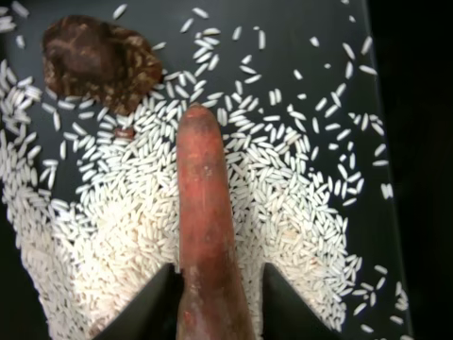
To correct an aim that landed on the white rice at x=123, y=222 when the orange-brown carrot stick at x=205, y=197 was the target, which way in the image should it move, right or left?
right
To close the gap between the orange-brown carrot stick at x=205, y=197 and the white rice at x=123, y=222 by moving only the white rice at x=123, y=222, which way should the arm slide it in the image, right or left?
right
